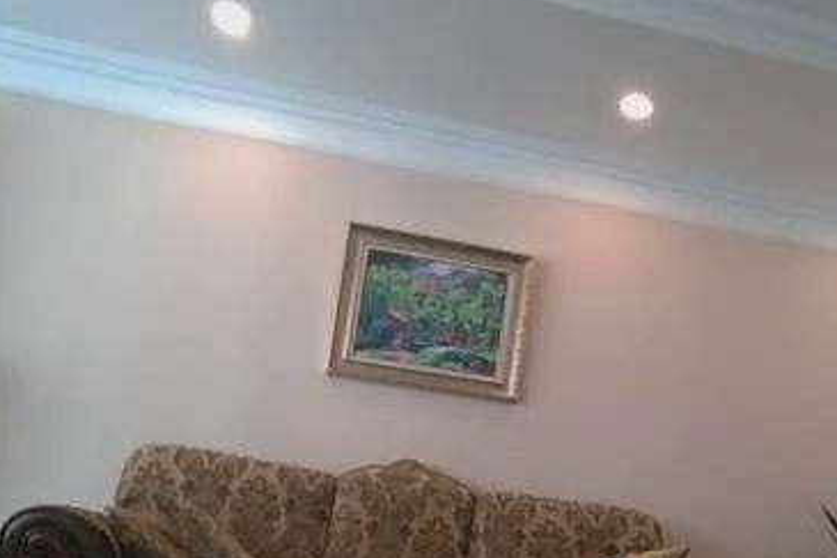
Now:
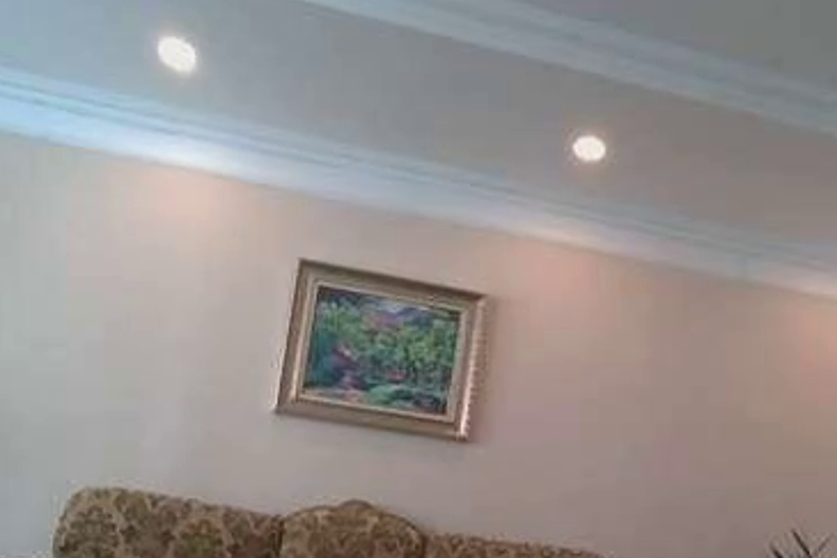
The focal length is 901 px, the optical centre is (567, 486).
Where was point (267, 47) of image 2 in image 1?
[318, 7]
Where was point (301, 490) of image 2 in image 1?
[353, 448]
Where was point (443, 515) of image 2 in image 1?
[493, 473]
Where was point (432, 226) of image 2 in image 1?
[479, 189]
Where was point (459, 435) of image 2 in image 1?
[508, 396]
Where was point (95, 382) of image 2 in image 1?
[153, 344]
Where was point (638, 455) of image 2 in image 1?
[686, 417]
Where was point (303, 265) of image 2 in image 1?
[354, 228]
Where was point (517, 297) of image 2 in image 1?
[563, 260]
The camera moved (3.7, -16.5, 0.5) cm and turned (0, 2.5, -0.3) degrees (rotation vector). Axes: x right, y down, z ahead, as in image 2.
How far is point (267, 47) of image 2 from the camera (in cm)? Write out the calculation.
In image 1: (318, 7)
Lens distortion: small
With the camera's turn undone = (318, 7) rotated by (0, -2.5, 0.3) degrees = (278, -1)
Disparity in y = -1 - 47 = -48 px
Pixels from centre = -1 - 486 = -487 px
Depth = (focal length · move down - pixels from centre · move ahead) / disparity = (901 · (-16.5) - (-487) · 0.5) / (-48) = (-14866.5 - (-243.5)) / (-48) = -14623 / (-48) = 304.6 cm
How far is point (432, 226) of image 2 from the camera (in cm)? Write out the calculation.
In image 1: (479, 189)
Lens distortion: small
With the camera's turn undone = (479, 189) rotated by (0, -2.5, 0.3) degrees = (441, 187)
Disparity in y = 187 - 226 = -39 px
Pixels from centre = 187 - 486 = -299 px
Depth = (focal length · move down - pixels from centre · move ahead) / disparity = (901 · (-16.5) - (-299) · 0.5) / (-39) = (-14866.5 - (-149.5)) / (-39) = -14717 / (-39) = 377.4 cm
